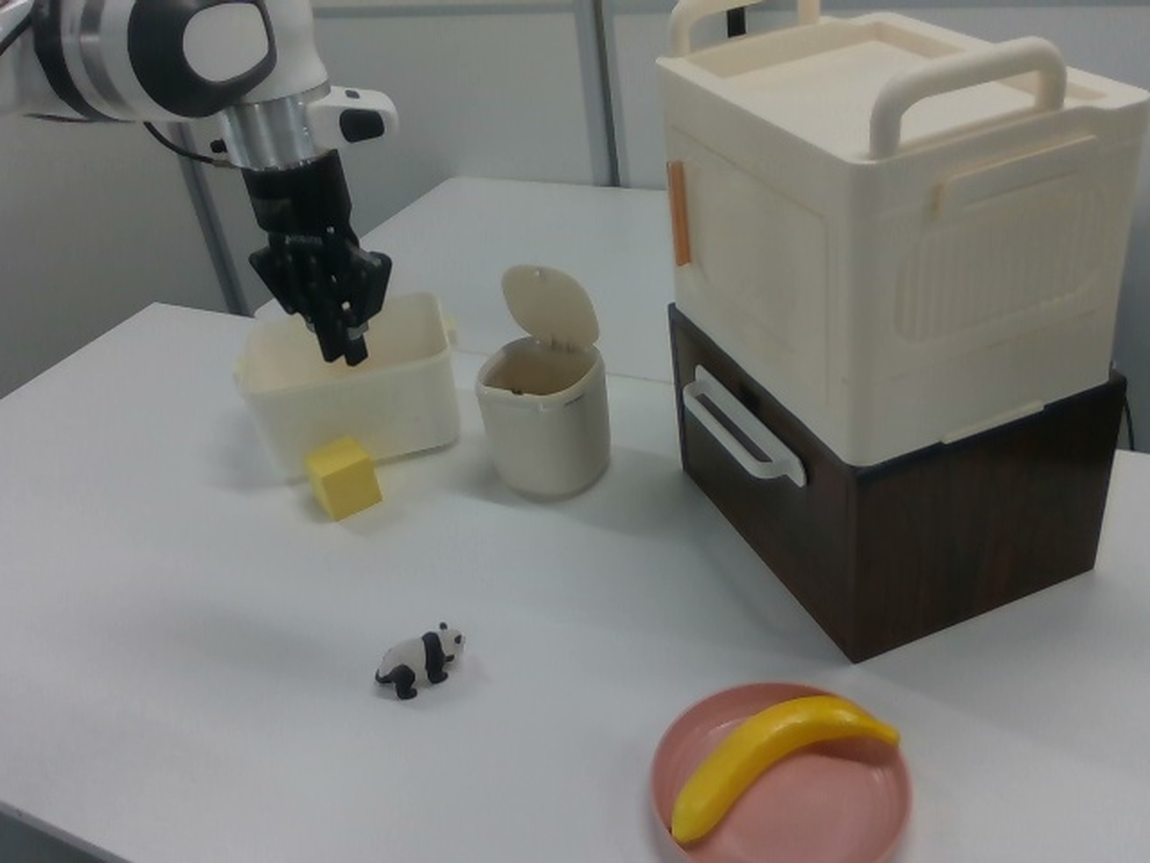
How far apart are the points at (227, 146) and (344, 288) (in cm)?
14.1
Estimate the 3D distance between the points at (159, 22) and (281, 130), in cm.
12.8
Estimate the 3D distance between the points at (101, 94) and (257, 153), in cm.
11.7
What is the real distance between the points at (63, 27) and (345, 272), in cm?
26.2
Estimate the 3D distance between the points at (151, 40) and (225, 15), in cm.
5.3
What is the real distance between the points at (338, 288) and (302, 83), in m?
0.17
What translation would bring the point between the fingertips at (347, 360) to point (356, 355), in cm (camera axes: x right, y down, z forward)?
1.2, -0.3, -2.0
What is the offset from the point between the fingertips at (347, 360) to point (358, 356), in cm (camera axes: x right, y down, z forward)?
1.3, -0.2, -2.0
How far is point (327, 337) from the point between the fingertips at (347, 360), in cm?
2.6
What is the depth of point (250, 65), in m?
0.72
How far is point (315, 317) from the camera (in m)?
0.91
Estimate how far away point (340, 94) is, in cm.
81.5
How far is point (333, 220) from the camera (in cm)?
84.0
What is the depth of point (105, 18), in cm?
67.6
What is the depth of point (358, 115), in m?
0.81
